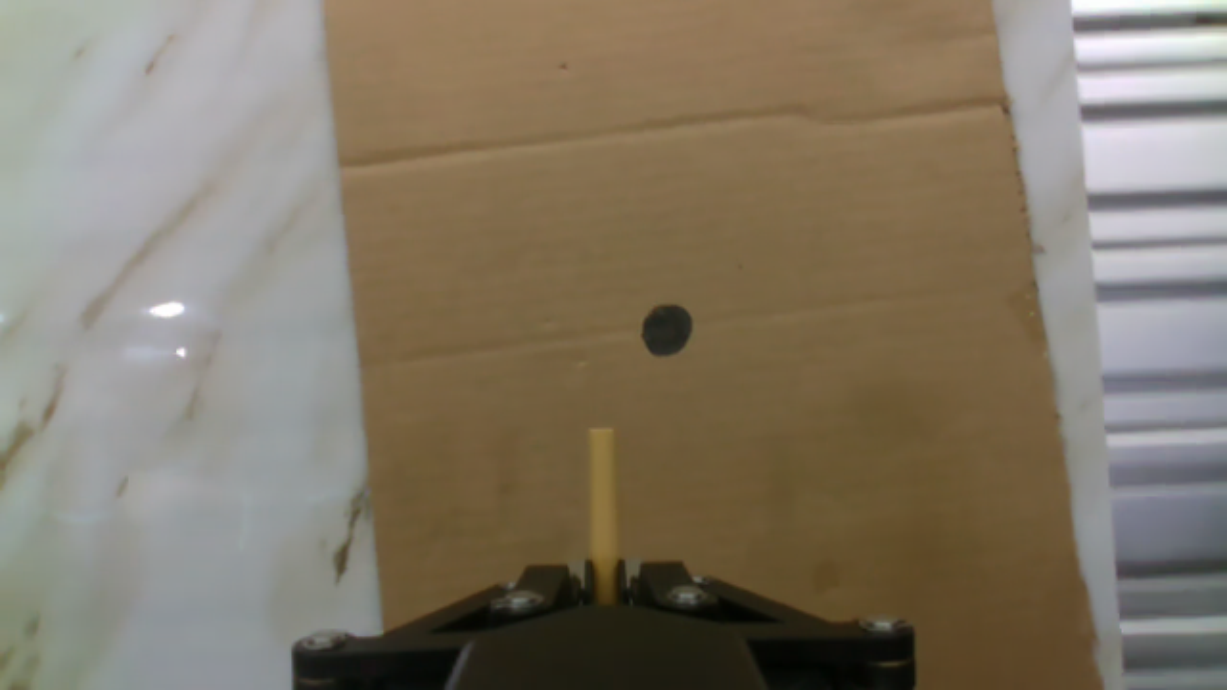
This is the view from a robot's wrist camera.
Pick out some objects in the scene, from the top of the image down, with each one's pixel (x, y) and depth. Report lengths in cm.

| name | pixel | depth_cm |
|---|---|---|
| corrugated metal panel | [1153, 73] | 37.8 |
| brown cardboard sheet | [779, 250] | 36.9 |

